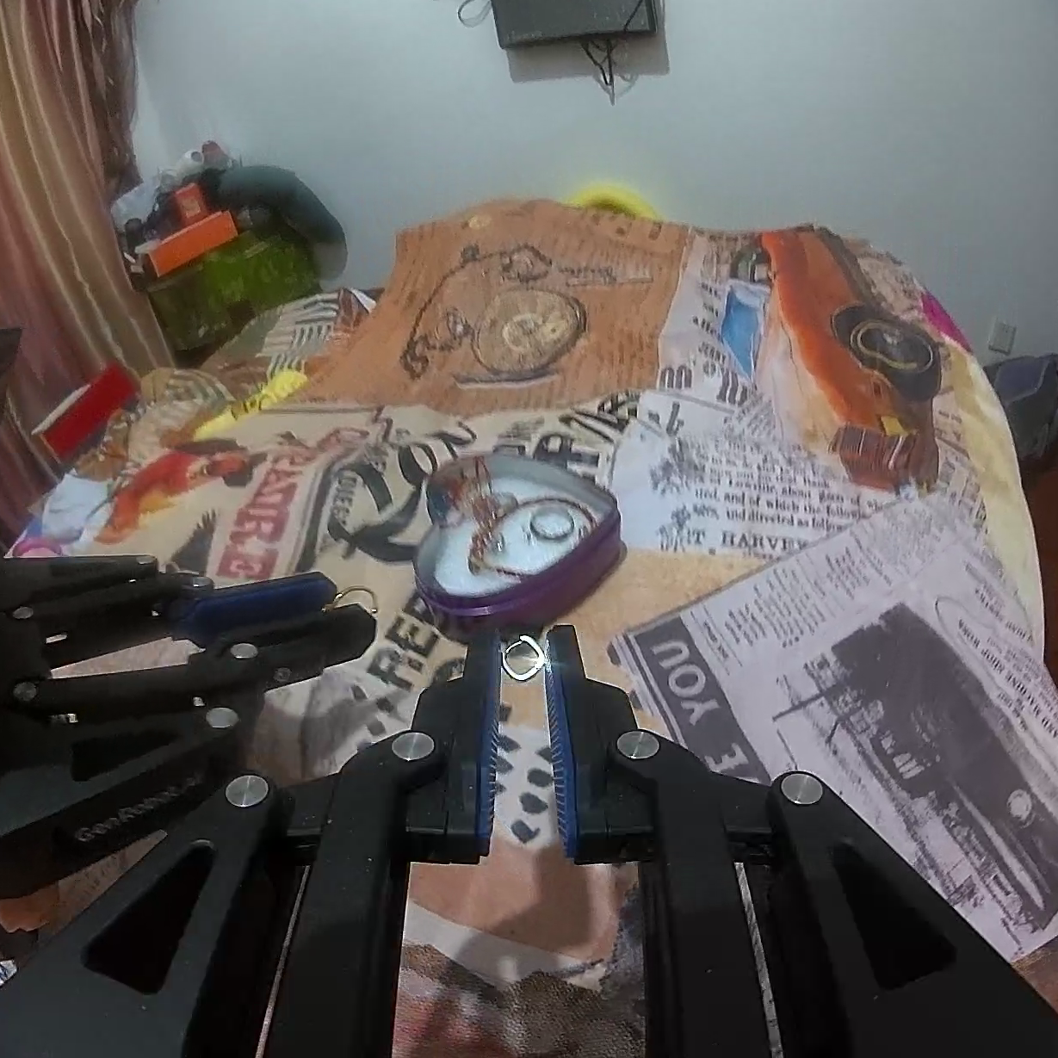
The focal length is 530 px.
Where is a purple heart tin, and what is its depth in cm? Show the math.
Pixel: (522, 539)
Endpoints: (420, 544), (620, 536)
Apparent span = √((620 − 420)² + (544 − 536)²) = 200 px
Actual span ≈ 9.4 cm
Depth = focal length × actual span ÷ apparent span = 530 × 9.4 ÷ 200 = 24.9 cm
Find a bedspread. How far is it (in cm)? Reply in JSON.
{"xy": [689, 368], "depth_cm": 45.5}
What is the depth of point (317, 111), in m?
1.243
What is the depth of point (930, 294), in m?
0.513
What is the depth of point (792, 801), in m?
0.064
